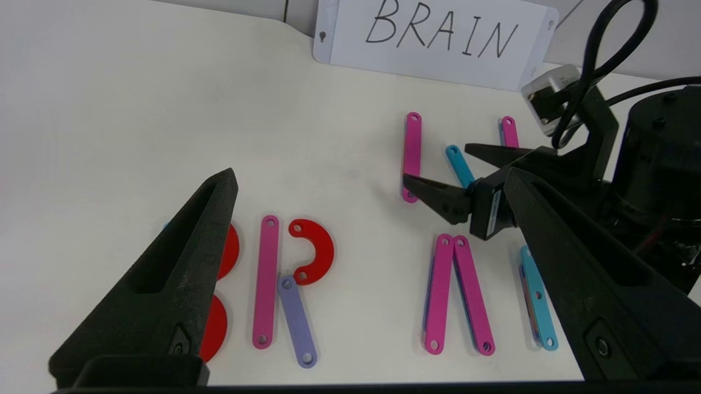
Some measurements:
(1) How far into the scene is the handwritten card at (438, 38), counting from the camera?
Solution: 48.7 centimetres.
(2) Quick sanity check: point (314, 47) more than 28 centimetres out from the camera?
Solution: Yes.
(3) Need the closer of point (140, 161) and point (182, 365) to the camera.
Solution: Point (182, 365).
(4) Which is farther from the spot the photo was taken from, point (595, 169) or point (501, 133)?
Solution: Point (501, 133).
